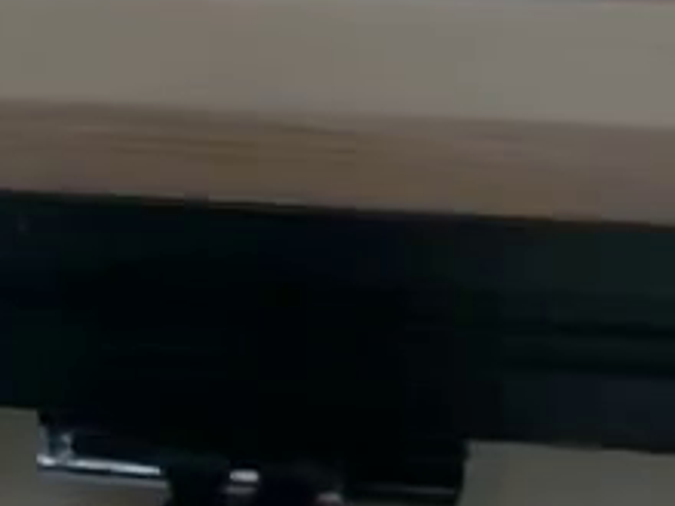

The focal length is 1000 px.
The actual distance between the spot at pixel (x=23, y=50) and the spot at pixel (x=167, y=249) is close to 22 mm.
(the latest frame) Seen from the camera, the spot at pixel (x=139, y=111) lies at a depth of 86 mm.
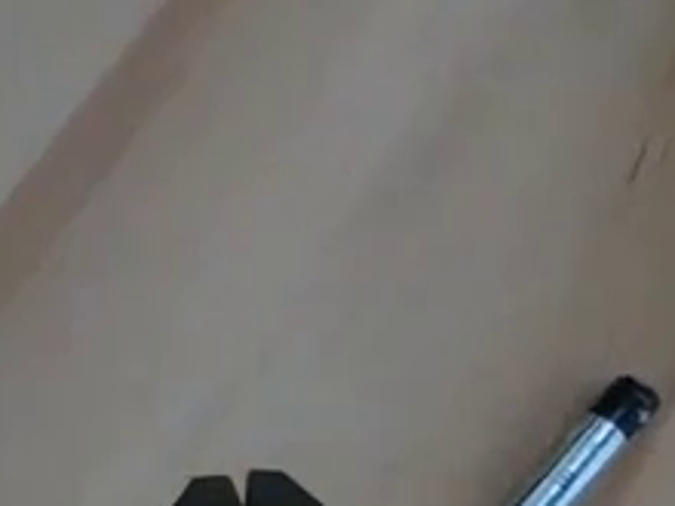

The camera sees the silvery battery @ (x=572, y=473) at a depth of 207 mm.
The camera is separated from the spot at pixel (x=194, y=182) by 215 mm.
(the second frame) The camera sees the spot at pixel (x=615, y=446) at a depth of 211 mm.
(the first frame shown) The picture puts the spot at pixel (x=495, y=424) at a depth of 91 mm.
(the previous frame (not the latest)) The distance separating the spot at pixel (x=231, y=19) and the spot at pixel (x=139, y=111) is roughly 11 mm.
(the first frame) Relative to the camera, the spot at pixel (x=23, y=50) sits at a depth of 85 mm.
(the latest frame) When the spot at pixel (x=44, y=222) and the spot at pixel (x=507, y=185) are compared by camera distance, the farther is the spot at pixel (x=507, y=185).
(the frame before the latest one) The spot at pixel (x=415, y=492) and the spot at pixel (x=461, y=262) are 26 mm apart.
